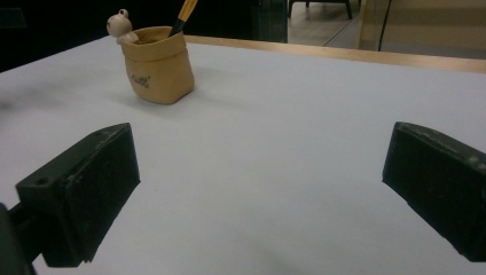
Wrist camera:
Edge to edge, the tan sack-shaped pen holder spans 0.076 metres.
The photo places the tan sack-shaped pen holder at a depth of 0.288 metres.
